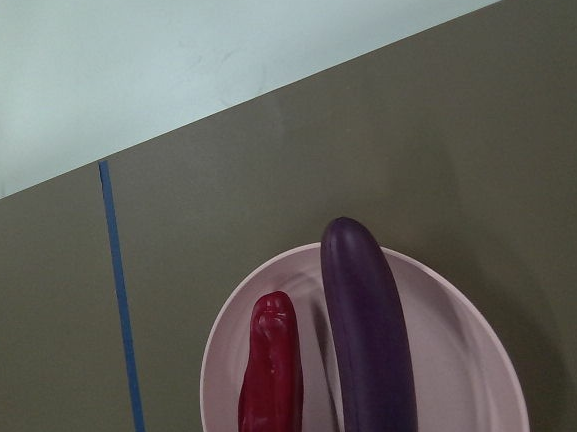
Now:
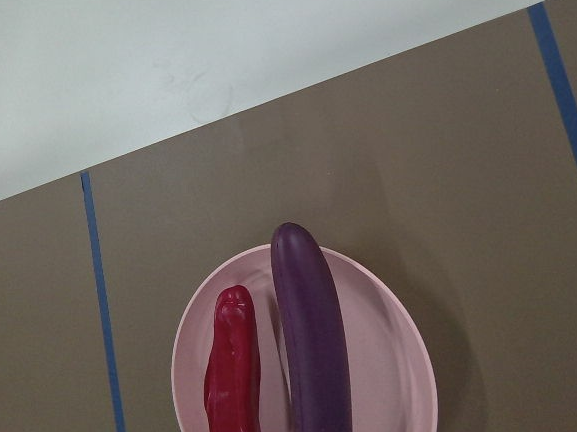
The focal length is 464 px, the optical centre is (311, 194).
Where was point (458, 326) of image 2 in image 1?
[552, 346]
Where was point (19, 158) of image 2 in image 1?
[37, 148]
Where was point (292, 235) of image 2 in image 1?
[348, 233]
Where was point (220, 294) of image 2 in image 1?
[257, 302]
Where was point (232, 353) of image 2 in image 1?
[272, 371]
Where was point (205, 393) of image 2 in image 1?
[239, 417]
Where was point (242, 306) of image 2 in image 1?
[283, 316]
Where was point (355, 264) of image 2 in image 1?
[423, 268]
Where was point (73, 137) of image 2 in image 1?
[93, 125]
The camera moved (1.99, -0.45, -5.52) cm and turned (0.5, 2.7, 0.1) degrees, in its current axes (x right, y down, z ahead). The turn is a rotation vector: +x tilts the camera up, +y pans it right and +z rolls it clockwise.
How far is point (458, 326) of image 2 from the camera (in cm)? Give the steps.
Match in image 1: (552, 346)
Lens distortion: small
Without the rotation = (552, 346) rotated by (-0.5, -2.7, -0.1) degrees = (526, 347)
Shift in x = 526 - 458 = 68 px
Pixels from centre = 526 - 311 = 215 px
Depth = (focal length * move right - pixels from centre * move ahead) / shift = (464 * 1.99 - 215 * (-5.52)) / 68 = (923.36 - (-1186.8)) / 68 = 2110.16 / 68 = 31.0 cm
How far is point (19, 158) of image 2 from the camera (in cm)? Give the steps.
Match in image 1: (37, 148)
Lens distortion: small
Without the rotation = (37, 148) rotated by (-0.5, -2.7, -0.1) degrees = (7, 151)
Shift in x = 7 - 19 = -12 px
Pixels from centre = 7 - 311 = -304 px
Depth = (focal length * move right - pixels from centre * move ahead) / shift = (464 * 1.99 - (-304) * (-5.52)) / (-12) = (923.36 - 1678.08) / (-12) = -754.72 / (-12) = 62.9 cm
